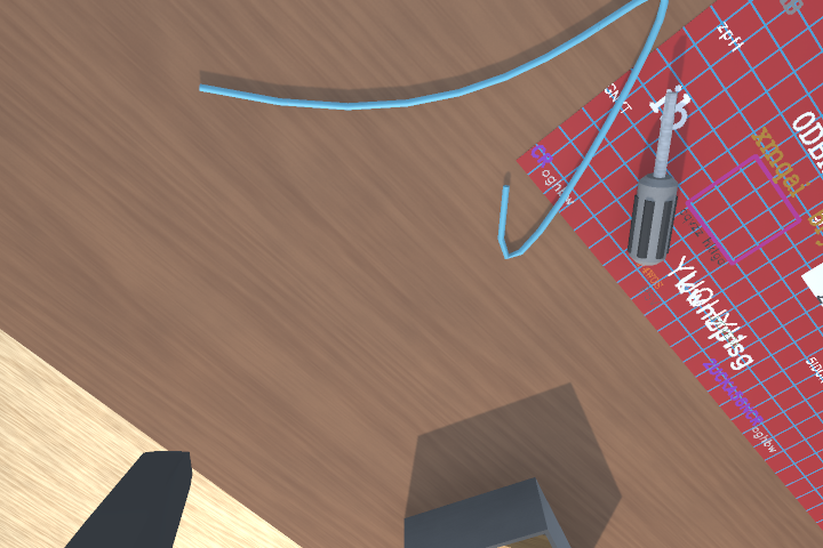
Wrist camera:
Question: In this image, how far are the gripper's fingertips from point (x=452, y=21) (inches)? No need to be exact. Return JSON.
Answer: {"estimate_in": 10}

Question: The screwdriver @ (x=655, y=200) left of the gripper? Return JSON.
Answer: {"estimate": false}

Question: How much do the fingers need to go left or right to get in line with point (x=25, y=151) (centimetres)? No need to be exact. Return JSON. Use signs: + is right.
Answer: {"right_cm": -21}

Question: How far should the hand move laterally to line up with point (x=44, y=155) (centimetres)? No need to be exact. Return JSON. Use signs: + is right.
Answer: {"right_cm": -20}

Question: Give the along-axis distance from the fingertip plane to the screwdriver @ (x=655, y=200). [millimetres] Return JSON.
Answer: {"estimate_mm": 217}

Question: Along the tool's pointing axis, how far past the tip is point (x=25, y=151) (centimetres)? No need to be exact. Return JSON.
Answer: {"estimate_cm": 25}

